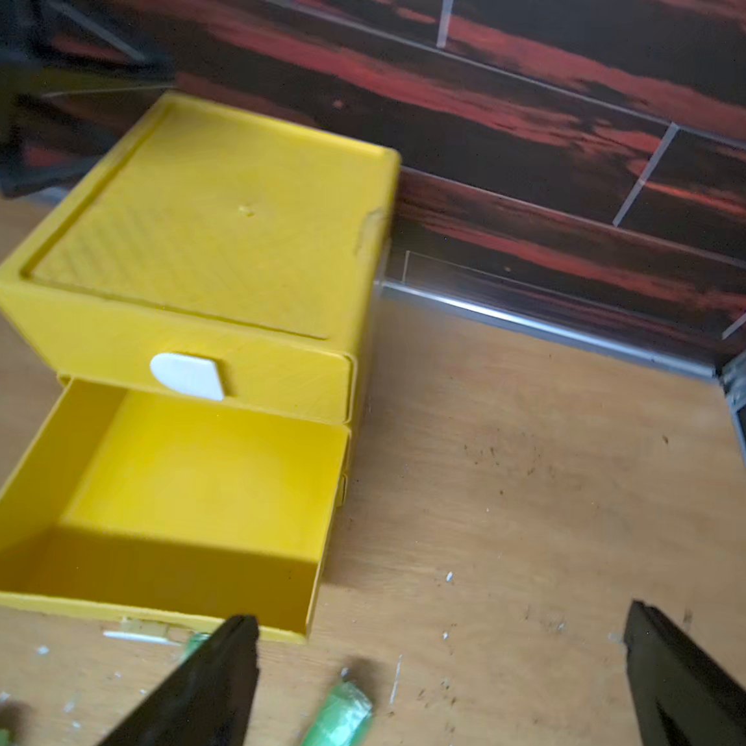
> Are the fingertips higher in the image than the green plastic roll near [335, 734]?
Yes.
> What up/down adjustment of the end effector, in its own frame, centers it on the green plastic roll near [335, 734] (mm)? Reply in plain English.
The TCP, moving up or down in the gripper's own frame to center on the green plastic roll near [335, 734], needs to go 246 millimeters down.
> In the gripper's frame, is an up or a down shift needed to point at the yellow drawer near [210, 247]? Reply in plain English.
For pointing at the yellow drawer near [210, 247], the required vertical shift in gripper coordinates is up.
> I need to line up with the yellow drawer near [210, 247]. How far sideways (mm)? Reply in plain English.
The left/right displacement of the yellow drawer near [210, 247] relative to the tool tip is 135 millimeters to the left.
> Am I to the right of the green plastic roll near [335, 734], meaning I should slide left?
Yes
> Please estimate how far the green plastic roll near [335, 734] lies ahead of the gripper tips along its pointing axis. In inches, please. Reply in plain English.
In the gripper's forward direction, the gap from the tips to the green plastic roll near [335, 734] measures 4.2 inches.
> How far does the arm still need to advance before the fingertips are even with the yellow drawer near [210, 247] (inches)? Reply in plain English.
In the gripper's forward direction, the gap from the tips to the yellow drawer near [210, 247] measures 8.1 inches.
